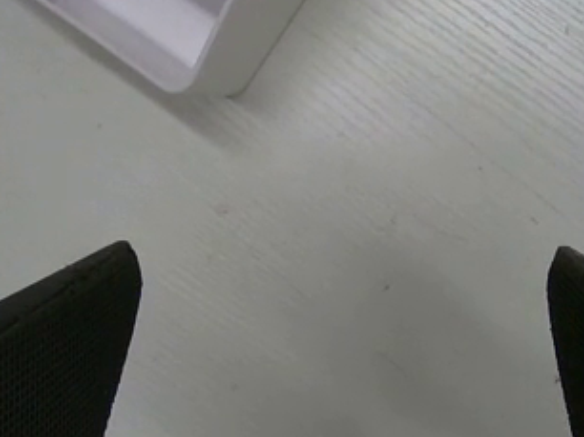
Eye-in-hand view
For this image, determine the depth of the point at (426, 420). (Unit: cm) 32.3
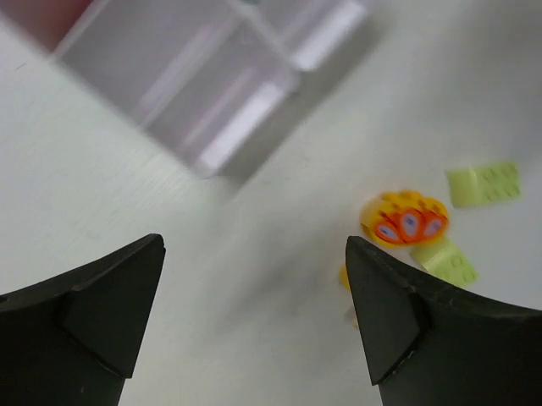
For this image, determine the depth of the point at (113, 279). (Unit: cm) 10.3
